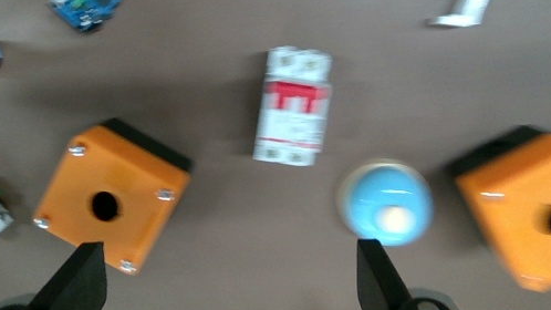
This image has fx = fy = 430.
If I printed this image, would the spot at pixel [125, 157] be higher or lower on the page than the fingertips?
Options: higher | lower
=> higher
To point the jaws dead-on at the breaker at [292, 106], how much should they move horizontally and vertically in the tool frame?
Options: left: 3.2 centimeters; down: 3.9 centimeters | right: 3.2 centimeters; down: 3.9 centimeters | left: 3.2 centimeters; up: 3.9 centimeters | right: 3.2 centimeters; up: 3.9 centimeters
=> right: 3.2 centimeters; up: 3.9 centimeters
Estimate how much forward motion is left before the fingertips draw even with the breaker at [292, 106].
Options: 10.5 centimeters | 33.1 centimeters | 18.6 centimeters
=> 10.5 centimeters
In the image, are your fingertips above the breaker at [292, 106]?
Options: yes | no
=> no
